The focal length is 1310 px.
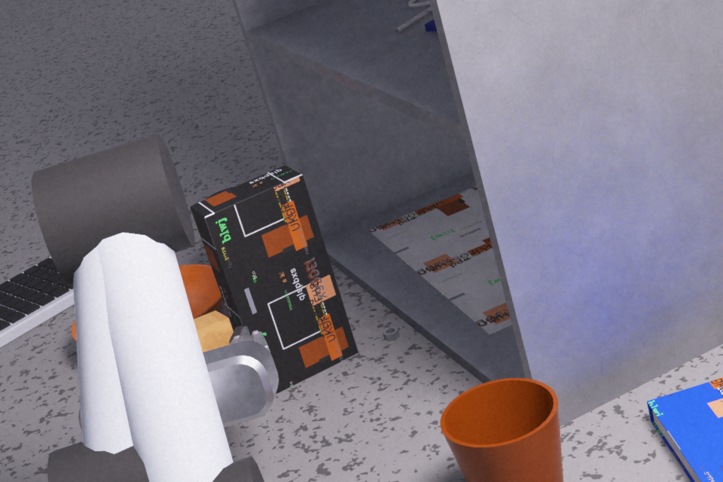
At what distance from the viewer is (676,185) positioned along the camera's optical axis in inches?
37.51

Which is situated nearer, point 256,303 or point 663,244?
point 663,244

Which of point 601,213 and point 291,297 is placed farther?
point 291,297

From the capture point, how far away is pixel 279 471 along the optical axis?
1.021 meters

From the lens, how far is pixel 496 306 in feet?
3.743

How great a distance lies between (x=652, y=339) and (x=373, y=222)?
1.495 feet

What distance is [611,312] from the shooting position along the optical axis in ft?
3.155

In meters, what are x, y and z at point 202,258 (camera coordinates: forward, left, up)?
(1.448, 0.176, -0.020)

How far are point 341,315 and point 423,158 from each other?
0.317 m

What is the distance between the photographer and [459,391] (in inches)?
41.56

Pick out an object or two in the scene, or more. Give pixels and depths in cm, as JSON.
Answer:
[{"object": "box", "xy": [277, 273], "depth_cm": 110.0}]

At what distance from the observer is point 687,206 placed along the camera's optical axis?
96.2 centimetres

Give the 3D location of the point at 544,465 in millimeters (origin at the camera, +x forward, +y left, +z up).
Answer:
(847, -118, -146)

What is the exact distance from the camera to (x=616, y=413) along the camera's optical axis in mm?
968

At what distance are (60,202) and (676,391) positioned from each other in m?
0.480

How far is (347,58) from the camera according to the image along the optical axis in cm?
110.1

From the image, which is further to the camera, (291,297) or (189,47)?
(189,47)

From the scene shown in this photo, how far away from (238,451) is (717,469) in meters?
0.395
